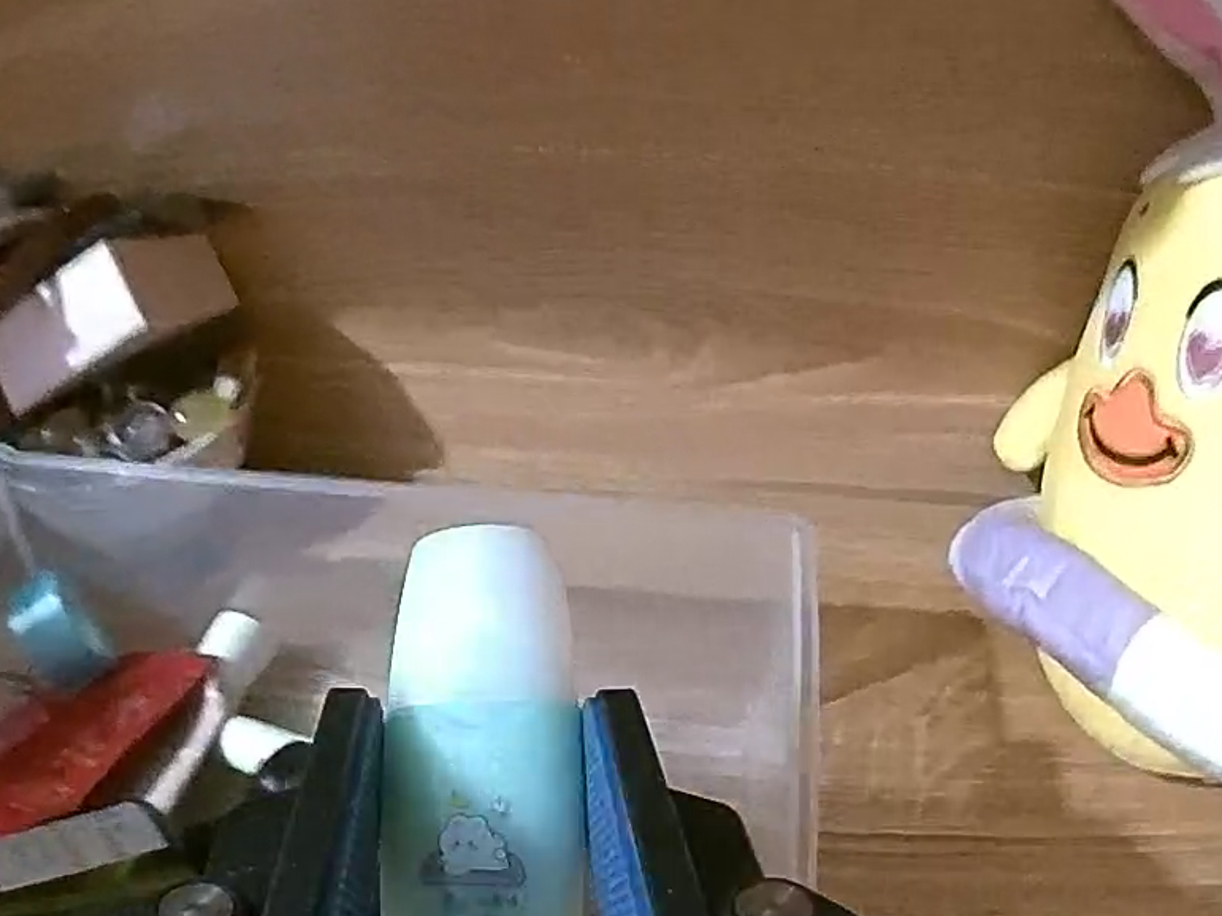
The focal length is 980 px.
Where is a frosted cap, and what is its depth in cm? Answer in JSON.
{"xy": [484, 599], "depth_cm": 12.8}
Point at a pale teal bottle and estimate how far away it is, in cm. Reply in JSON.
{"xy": [484, 748], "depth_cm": 11.4}
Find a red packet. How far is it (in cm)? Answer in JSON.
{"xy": [87, 734], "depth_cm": 26.4}
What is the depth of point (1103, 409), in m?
0.220
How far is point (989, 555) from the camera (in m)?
0.235
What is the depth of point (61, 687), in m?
0.292
